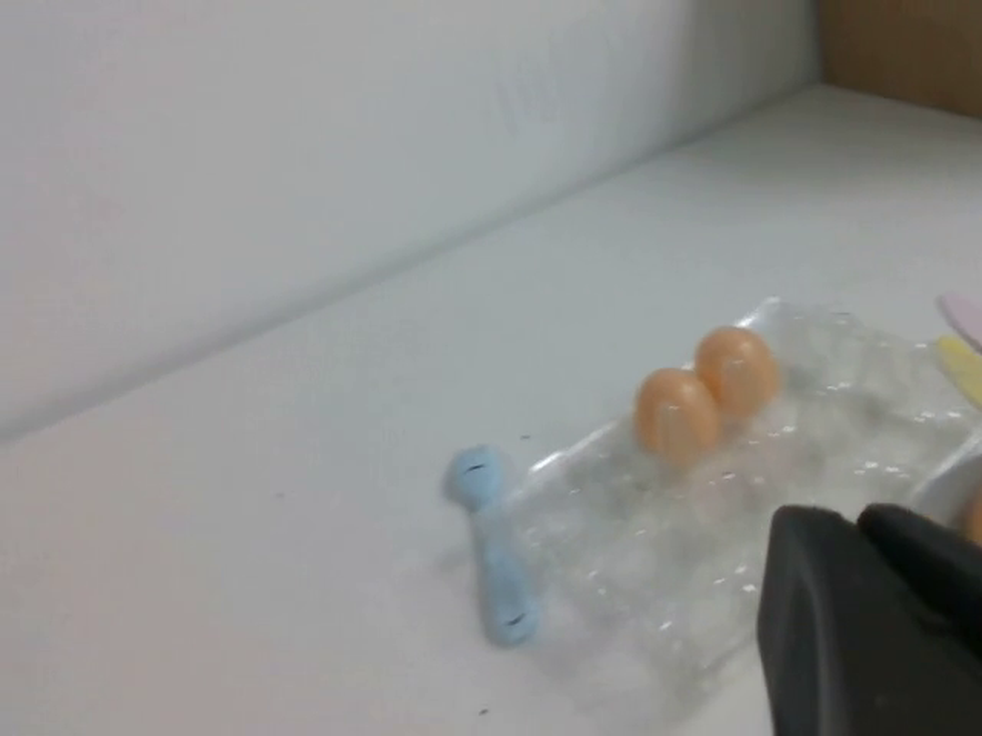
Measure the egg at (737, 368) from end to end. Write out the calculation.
Real span ~ 5.0 cm
Edges: (712, 331), (763, 406)
Apparent span = sqrt((763 - 712)**2 + (406 - 331)**2) = 91 px
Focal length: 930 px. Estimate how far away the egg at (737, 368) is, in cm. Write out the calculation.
Distance = focal length * real span / apparent span = 930 * 5.0 / 91 = 51.1 cm
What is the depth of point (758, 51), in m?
0.936
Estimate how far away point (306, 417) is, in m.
0.663
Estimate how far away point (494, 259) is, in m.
0.814
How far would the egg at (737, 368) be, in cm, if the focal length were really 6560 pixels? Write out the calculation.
Distance = focal length * real span / apparent span = 6560 * 5.0 / 91 = 360.4 cm
